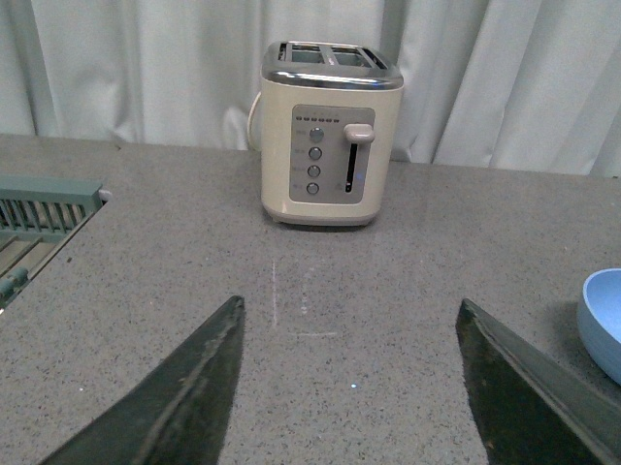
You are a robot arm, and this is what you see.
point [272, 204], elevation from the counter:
38mm
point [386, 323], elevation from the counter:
0mm
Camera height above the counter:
259mm
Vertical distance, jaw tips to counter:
189mm
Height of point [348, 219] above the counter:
25mm
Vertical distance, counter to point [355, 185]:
72mm
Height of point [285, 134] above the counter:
127mm
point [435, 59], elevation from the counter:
180mm
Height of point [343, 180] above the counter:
78mm
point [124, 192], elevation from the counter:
0mm
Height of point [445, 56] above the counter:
183mm
